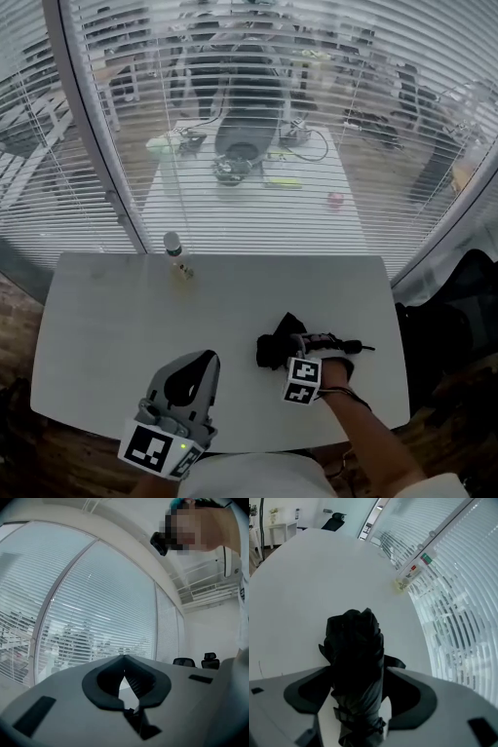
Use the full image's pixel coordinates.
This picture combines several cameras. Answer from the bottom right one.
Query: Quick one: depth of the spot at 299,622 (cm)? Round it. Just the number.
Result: 15
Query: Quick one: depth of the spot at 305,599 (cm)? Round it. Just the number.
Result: 18
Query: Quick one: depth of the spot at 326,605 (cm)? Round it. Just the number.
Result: 20
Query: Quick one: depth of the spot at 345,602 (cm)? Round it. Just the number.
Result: 24
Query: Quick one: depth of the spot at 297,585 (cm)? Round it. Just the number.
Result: 18
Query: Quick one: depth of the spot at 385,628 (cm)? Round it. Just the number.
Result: 28
